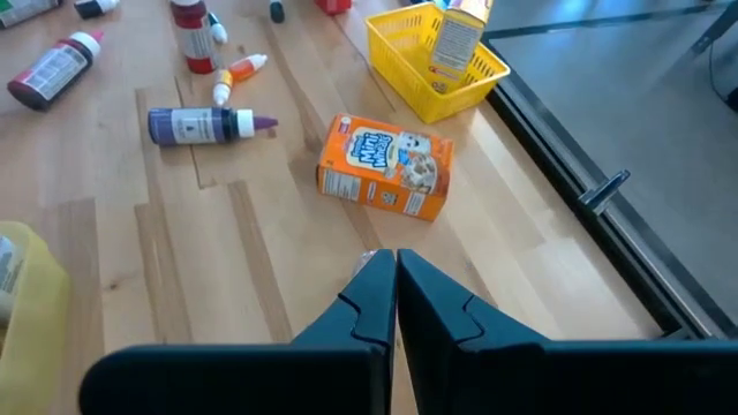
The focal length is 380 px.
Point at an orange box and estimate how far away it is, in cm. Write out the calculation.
Pixel: (385, 163)
Opposite edges: (323, 150), (448, 182)
Apparent size = sqrt((448 - 323)**2 + (182 - 150)**2) = 129 px
Physical size ~ 12.0 cm
Depth = focal length * physical size / apparent size = 380 * 12.0 / 129 = 35.3 cm
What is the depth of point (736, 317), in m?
1.361
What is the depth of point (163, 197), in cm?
34.5
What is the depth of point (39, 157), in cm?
35.0
